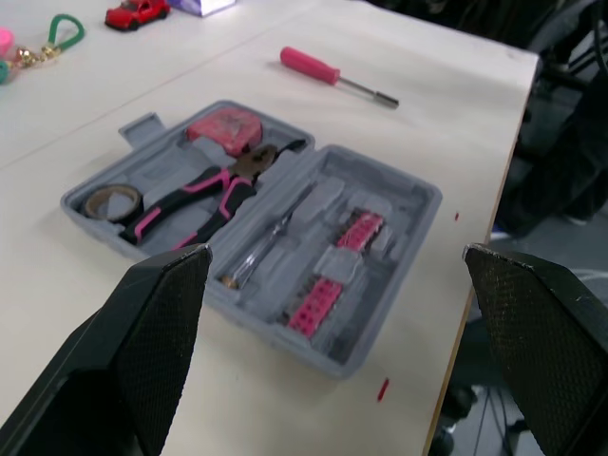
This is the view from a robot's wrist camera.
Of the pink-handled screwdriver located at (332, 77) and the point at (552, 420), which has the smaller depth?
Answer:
point at (552, 420)
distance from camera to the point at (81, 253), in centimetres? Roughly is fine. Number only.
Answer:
25
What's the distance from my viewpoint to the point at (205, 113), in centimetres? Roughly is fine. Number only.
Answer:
37
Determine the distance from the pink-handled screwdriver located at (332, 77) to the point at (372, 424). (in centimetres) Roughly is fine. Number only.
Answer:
40
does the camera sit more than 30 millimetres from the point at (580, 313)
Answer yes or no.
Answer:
Yes.
